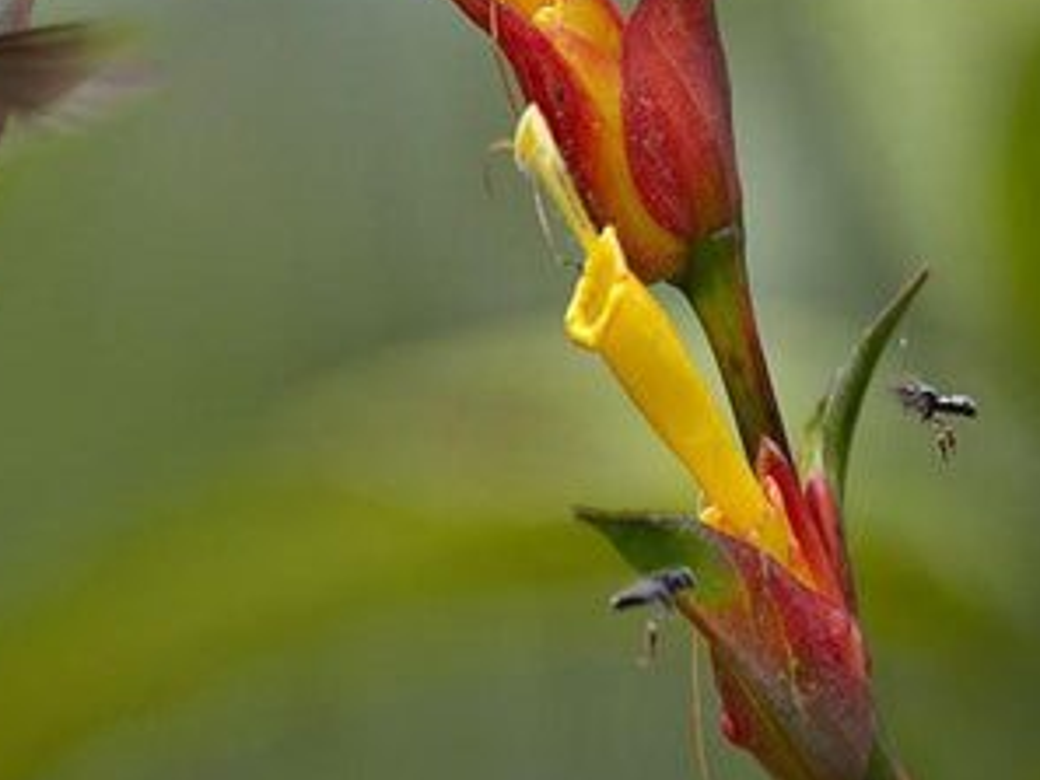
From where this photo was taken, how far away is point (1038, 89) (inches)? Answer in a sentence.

The depth of point (1038, 89) is 18.4 in.

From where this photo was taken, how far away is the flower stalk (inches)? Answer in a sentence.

The depth of the flower stalk is 11.9 in.

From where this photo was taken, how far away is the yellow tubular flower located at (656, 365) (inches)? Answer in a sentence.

The depth of the yellow tubular flower located at (656, 365) is 12.3 in.

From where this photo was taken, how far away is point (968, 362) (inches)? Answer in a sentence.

The depth of point (968, 362) is 18.0 in.

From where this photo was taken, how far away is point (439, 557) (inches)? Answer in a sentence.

The depth of point (439, 557) is 17.1 in.

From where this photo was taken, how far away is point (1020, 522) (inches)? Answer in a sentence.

The depth of point (1020, 522) is 17.6 in.

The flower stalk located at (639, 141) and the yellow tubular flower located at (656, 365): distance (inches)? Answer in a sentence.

A string stretched from the flower stalk located at (639, 141) to the yellow tubular flower located at (656, 365) would measure 1.0 in.

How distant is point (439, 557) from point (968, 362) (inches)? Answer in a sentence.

Measured in 3D, the distance from point (968, 362) to point (439, 557) is 3.2 in.

